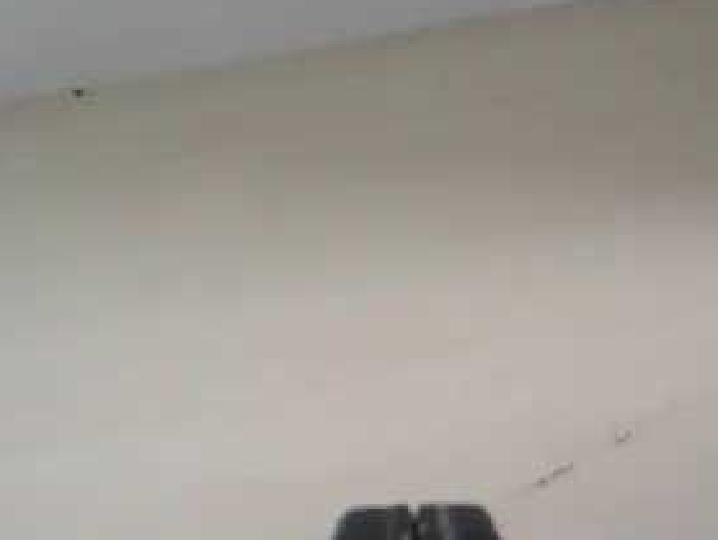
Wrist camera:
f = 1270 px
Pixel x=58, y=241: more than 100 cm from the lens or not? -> no
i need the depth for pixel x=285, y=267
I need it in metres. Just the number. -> 0.499
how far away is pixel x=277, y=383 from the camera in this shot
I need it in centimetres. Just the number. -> 43.6
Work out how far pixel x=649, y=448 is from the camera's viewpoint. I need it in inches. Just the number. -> 14.7
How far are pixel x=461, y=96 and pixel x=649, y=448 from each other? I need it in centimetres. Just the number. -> 26.1
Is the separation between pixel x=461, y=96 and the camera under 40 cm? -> no
